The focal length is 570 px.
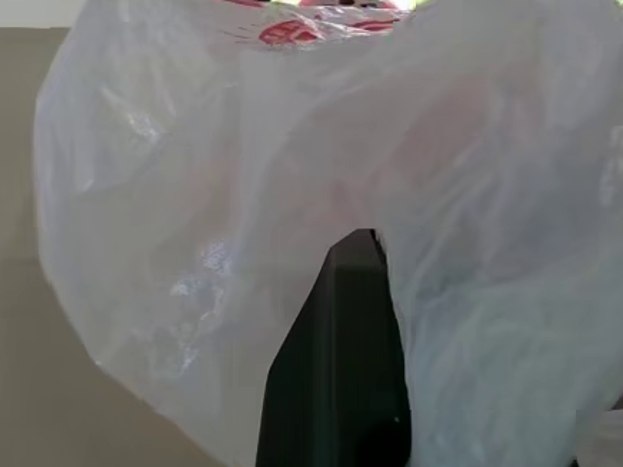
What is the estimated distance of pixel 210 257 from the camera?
0.421ft

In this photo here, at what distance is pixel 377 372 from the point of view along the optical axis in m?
0.06

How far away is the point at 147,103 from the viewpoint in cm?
14.5

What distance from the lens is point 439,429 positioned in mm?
62

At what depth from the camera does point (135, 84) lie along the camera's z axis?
14.9cm

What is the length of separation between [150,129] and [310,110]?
48mm

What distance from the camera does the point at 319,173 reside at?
0.12m

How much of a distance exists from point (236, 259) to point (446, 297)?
5.9 centimetres

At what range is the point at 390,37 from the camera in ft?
0.38

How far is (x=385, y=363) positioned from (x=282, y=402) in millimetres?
13

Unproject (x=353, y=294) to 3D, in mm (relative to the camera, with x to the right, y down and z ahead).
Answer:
(5, 7, 71)

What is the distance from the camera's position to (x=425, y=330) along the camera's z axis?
67 millimetres

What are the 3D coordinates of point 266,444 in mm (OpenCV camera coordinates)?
(-5, 23, 65)

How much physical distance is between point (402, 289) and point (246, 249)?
5.2 cm

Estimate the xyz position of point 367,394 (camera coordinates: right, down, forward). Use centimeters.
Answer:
(0.6, 1.7, 6.1)

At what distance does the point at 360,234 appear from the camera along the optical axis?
3.30 inches
